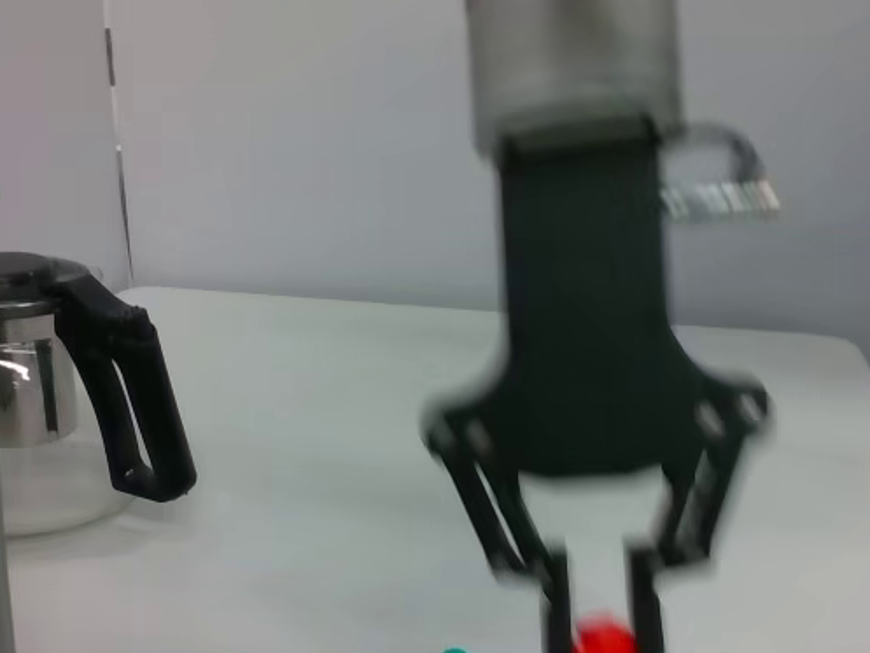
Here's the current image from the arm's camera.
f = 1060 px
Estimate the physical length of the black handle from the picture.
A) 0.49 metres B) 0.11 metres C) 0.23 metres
B
